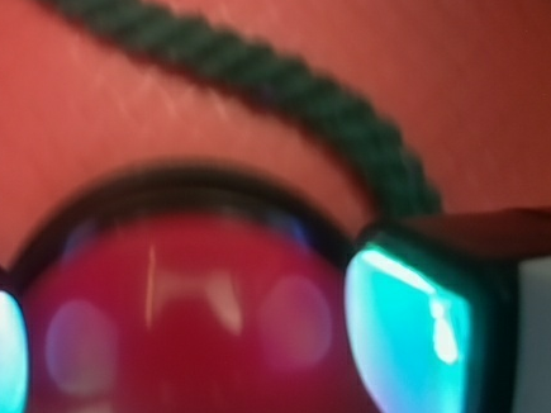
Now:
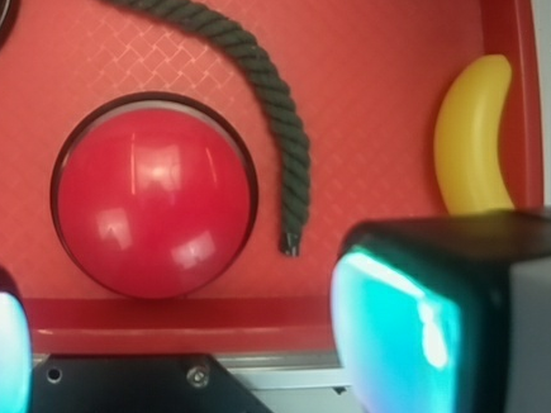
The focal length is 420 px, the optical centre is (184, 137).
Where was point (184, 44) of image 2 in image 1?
[253, 128]
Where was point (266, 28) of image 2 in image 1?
[409, 99]
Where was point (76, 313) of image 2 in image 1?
out of view
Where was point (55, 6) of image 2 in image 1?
[9, 48]
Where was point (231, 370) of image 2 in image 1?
out of view
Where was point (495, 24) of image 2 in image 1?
out of view
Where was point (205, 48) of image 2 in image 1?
[294, 136]
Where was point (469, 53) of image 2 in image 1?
out of view
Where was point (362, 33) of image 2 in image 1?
out of view
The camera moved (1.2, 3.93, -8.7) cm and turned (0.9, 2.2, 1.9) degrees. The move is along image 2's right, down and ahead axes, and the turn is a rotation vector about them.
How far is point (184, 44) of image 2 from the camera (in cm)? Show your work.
Same point in image 1: (253, 128)
Lens distortion: small
With the camera's turn undone = (253, 128) rotated by (-0.9, -2.2, -1.9) degrees = (236, 133)
Disparity in y = 133 - 44 = 89 px
Pixels from centre = 133 - 137 = -4 px
Depth = (focal length × move down - pixels from centre × move ahead) / disparity = (420 × 3.93 - (-4) × (-8.7)) / 89 = (1650.6 - 34.8) / 89 = 1615.8 / 89 = 18.2 cm
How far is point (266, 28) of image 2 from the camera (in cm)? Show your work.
Same point in image 1: (409, 99)
Lens distortion: small
With the camera's turn undone = (409, 99) rotated by (-0.9, -2.2, -1.9) degrees = (387, 99)
Disparity in x = 387 - 266 = 121 px
Pixels from centre = 387 - 184 = 203 px
Depth = (focal length × move right - pixels from centre × move ahead) / disparity = (420 × 1.2 - 203 × (-8.7)) / 121 = (504 - (-1766.1)) / 121 = 2270.1 / 121 = 18.8 cm
